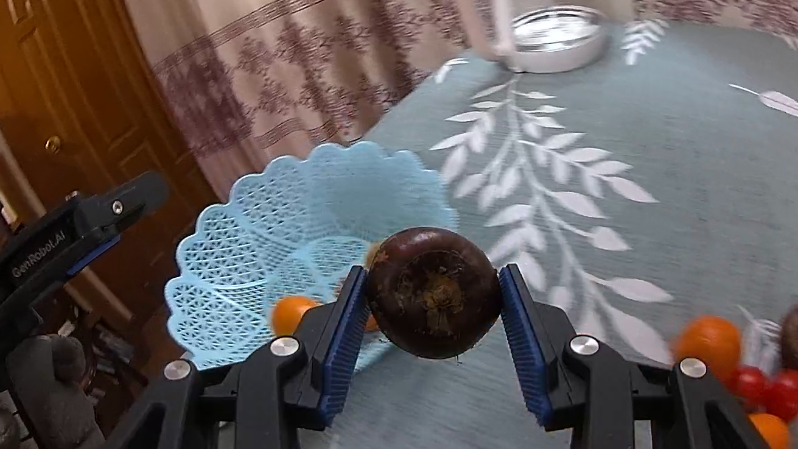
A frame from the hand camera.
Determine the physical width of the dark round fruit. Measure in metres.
0.040 meters
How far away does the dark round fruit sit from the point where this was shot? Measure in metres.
0.107 meters
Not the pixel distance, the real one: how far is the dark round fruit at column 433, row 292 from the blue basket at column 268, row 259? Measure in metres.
0.237 meters
